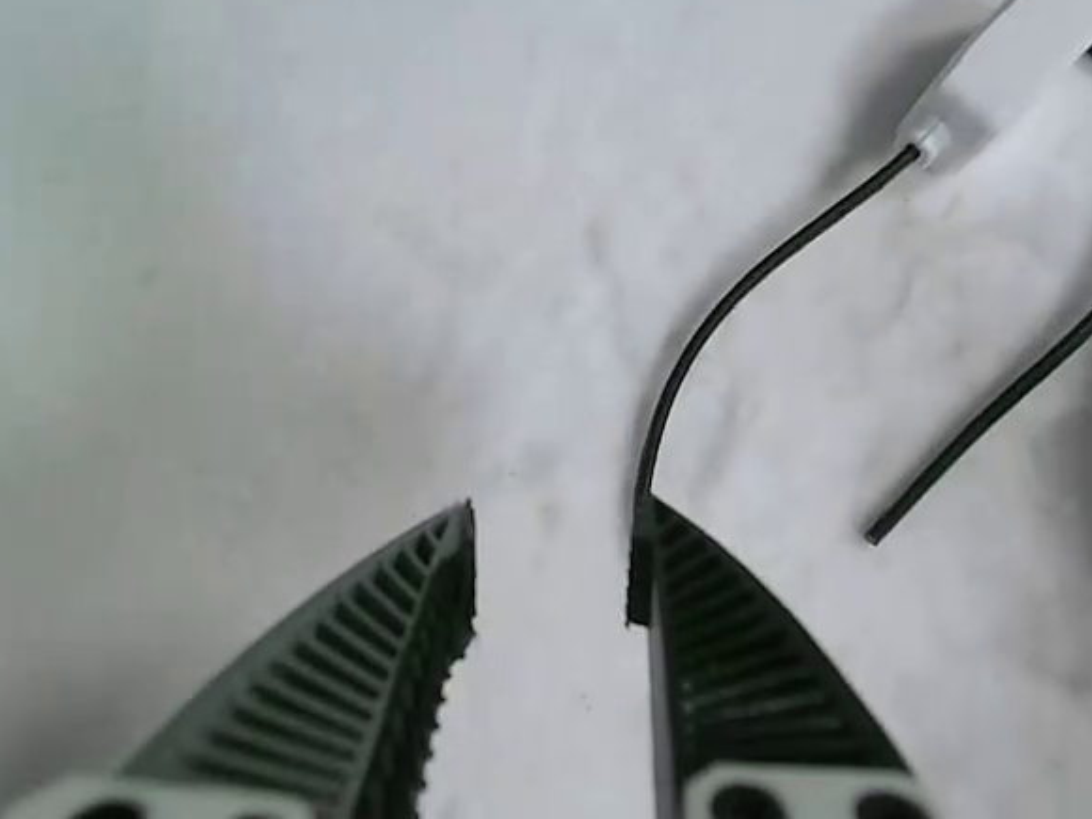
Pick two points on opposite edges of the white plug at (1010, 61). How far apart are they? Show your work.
Physical size ≈ 1.9 cm
Endpoints: (977, 30), (1043, 93)
Apparent size = √((1043 − 977)² + (93 − 30)²) = 91 px
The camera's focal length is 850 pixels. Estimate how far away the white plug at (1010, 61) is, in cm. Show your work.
Distance = focal length × physical size / apparent size = 850 × 1.9 / 91 = 17.7 cm
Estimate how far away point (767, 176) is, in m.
0.21
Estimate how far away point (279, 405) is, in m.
0.20
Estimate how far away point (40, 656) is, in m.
0.18
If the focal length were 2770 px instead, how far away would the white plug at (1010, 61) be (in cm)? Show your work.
Distance = focal length × physical size / apparent size = 2770 × 1.9 / 91 = 57.8 cm
